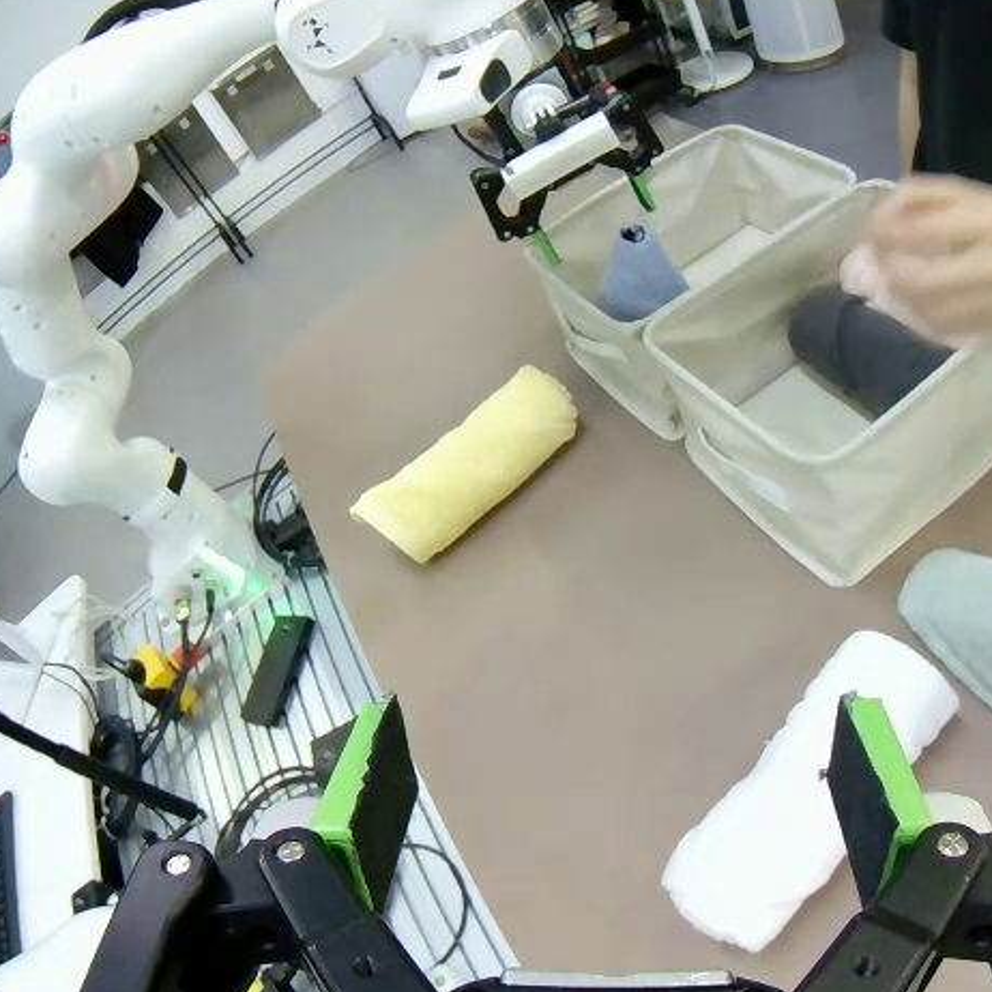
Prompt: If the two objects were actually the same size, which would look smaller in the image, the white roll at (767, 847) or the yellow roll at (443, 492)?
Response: the yellow roll

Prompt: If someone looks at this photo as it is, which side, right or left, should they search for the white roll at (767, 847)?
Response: right

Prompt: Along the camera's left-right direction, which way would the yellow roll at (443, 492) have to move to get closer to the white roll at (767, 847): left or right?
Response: right

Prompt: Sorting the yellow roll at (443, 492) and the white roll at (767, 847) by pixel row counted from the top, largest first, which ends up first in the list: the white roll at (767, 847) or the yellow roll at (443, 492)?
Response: the white roll

